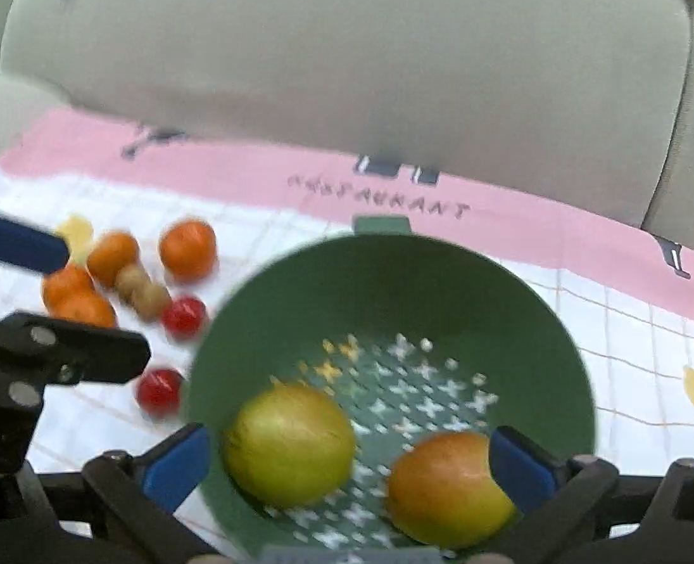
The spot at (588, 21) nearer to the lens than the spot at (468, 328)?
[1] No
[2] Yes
1
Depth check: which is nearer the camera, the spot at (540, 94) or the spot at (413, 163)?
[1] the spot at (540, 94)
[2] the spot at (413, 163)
1
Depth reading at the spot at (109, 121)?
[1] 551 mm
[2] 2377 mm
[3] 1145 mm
1
